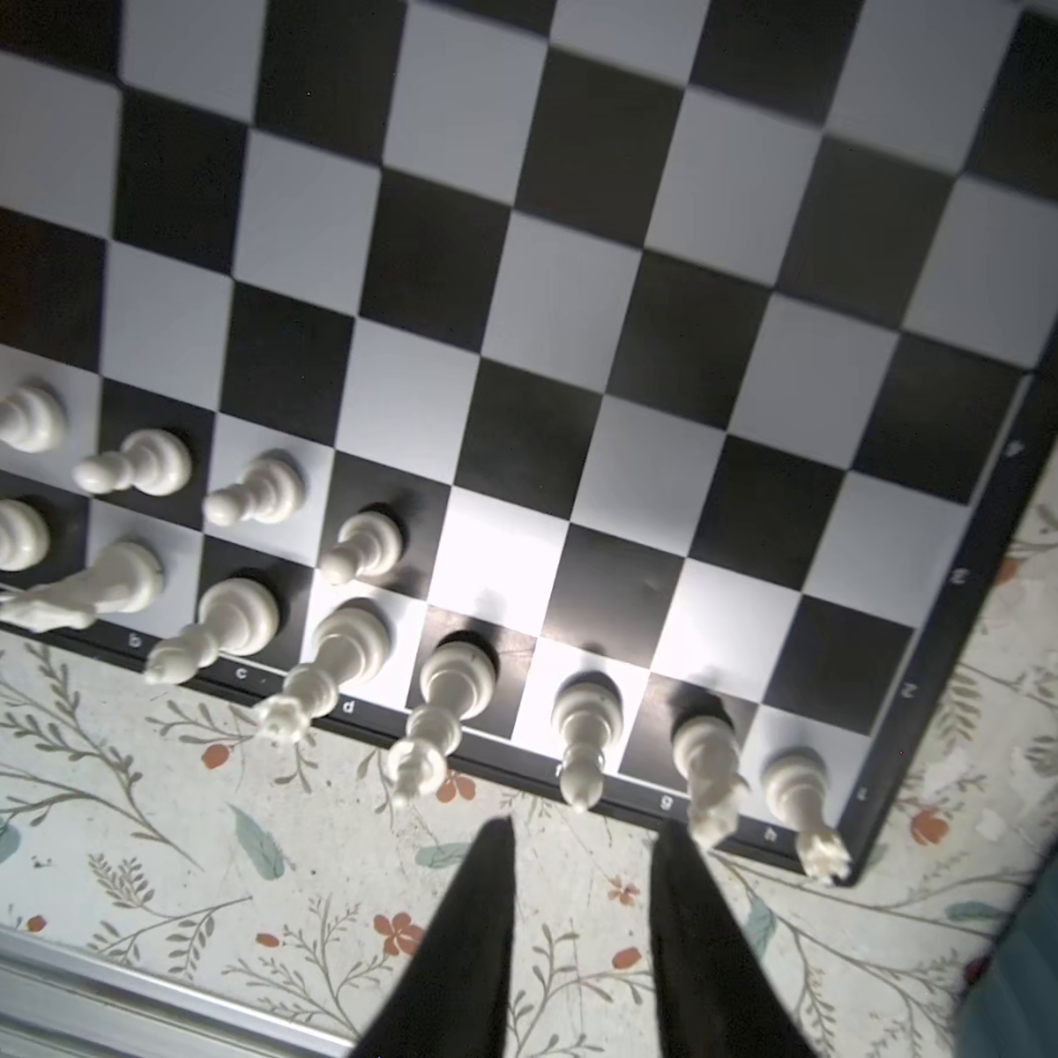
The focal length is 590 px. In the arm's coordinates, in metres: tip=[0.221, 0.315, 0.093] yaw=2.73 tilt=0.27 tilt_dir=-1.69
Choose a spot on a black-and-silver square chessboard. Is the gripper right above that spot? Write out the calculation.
Black-and-silver square chessboard: at (547, 274)
Where the gripper would land: (599, 657)
Error right in the picture ≈ -0.013 m
Error up in the picture ≈ 0.092 m
Picture right, in the arm's axes = (cos(yaw), sin(yaw)) = (cos(2.73), sin(2.73)) = (-0.916, 0.400)
Picture up, in the arm's axes = (-sin(yaw), cos(yaw)) = (-0.400, -0.916)
Move = error right * picture right + error up * picture up = -0.013 * (-0.916, 0.400) + 0.092 * (-0.400, -0.916) = (-0.025, -0.089) m
New position = tip + move = (0.221, 0.315) + (-0.025, -0.089) = (0.196, 0.226) m
Length of the move = sqrt((-0.025)^2 + (-0.089)^2) = 0.092 m
Lined up (within 0.02 m)? 0.092 >= 0.02, so no
